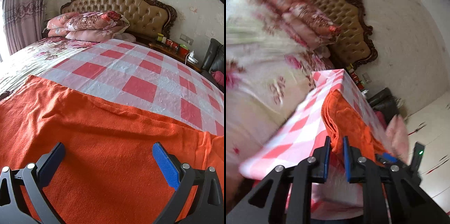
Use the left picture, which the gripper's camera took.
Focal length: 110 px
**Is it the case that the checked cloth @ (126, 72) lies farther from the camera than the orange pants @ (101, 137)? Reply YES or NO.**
YES

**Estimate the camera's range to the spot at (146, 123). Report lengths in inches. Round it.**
5 inches

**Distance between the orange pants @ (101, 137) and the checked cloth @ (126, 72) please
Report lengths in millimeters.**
159 millimeters

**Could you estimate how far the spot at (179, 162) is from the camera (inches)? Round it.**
3 inches

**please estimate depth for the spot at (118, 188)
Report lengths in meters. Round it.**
0.09 meters

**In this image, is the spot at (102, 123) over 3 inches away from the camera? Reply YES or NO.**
YES

